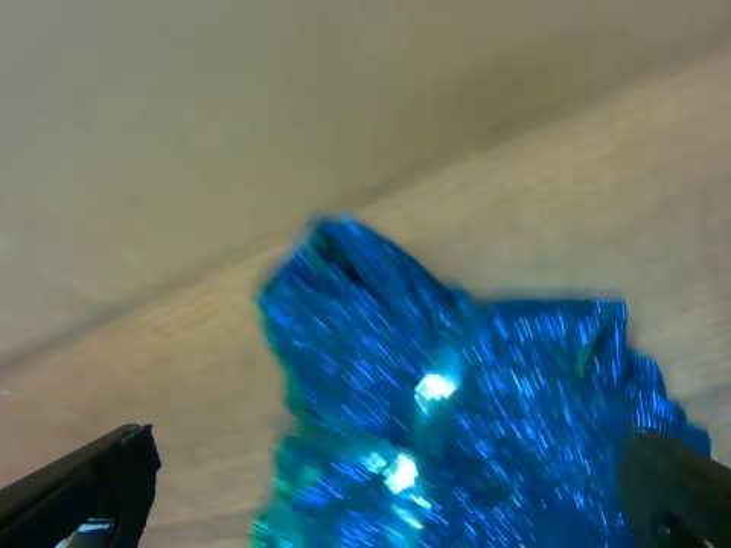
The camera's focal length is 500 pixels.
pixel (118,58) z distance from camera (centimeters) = 22.8
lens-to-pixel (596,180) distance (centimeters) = 26.0
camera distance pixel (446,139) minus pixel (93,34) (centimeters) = 8.4
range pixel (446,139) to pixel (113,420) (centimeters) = 28.1
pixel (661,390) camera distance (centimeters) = 16.9
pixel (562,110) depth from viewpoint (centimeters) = 28.8
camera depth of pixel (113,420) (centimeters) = 32.9
